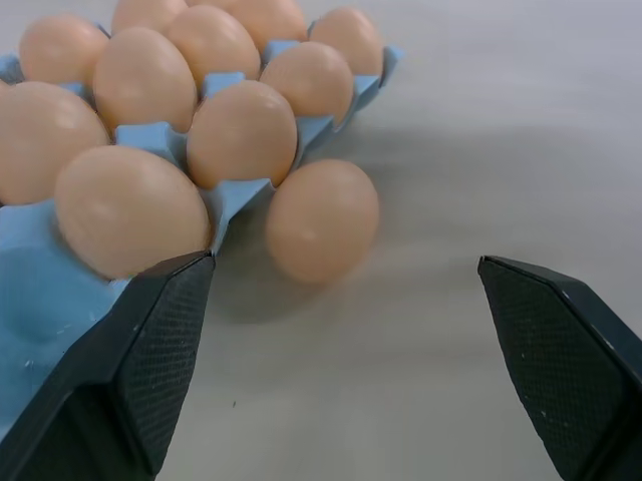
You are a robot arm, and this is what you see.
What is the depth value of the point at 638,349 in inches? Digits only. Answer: 2.4
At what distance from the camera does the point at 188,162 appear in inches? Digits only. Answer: 6.0
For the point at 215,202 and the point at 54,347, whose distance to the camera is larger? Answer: point at 215,202
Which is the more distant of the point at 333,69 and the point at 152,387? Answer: point at 333,69
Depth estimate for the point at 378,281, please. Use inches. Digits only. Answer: 5.9
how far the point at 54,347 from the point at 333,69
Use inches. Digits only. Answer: 5.8
